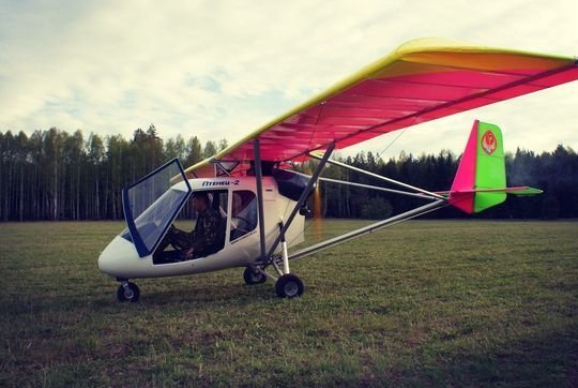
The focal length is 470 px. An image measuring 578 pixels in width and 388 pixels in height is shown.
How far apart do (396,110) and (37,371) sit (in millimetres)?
5173

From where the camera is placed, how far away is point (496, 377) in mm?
4213

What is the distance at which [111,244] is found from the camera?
802 cm

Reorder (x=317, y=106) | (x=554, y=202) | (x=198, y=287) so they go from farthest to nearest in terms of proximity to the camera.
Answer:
(x=554, y=202)
(x=198, y=287)
(x=317, y=106)

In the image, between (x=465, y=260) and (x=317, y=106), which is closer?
(x=317, y=106)

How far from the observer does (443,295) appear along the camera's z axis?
8.10 metres

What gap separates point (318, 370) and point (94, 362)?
2359 millimetres

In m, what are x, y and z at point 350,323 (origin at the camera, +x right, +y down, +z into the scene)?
(0.82, 1.72, 6.23)

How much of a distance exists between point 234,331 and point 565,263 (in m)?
9.63

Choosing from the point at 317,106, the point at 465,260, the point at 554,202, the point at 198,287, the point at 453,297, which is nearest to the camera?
the point at 317,106

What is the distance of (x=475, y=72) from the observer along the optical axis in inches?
178

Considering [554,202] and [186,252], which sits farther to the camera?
[554,202]

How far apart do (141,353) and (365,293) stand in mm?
4432

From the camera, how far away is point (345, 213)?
224 feet

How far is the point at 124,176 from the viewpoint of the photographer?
67.1 metres

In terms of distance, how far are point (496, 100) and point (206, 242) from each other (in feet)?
16.9

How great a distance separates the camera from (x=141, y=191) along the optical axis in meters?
8.09

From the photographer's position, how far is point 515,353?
16.1ft

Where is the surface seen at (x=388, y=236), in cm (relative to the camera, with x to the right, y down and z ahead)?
(496, 212, 2332)

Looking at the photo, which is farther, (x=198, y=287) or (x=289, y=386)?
(x=198, y=287)

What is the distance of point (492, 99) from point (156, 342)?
4983 millimetres

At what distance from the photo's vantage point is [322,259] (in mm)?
13958

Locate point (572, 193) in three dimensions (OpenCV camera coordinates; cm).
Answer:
(2968, -6, 4833)
